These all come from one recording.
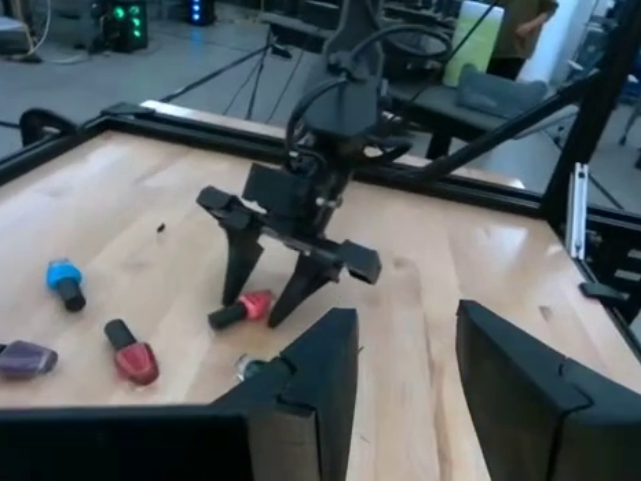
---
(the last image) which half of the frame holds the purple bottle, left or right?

Left.

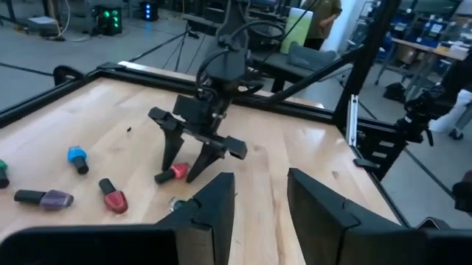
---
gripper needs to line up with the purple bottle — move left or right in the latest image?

Left.

